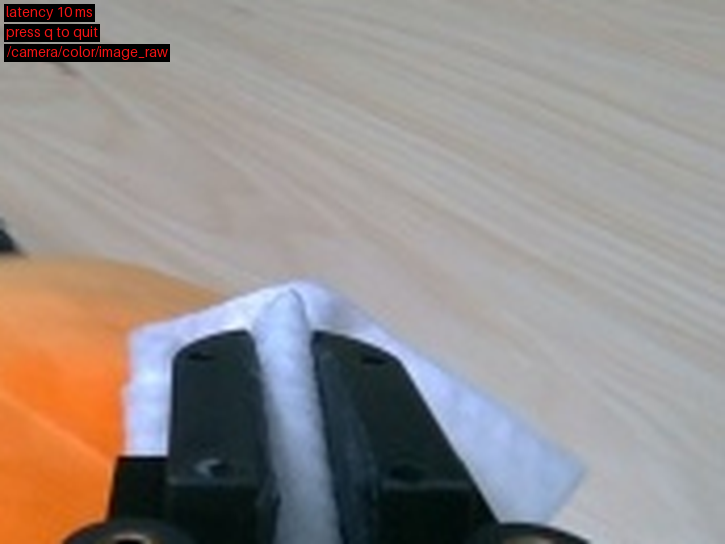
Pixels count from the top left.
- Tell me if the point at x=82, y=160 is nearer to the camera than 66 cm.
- Yes
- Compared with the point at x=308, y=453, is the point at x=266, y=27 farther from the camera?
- Yes
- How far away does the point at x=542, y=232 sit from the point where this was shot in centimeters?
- Approximately 29.9 cm
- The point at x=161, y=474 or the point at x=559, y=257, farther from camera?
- The point at x=559, y=257
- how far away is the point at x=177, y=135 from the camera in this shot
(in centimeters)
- Approximately 36.1 cm
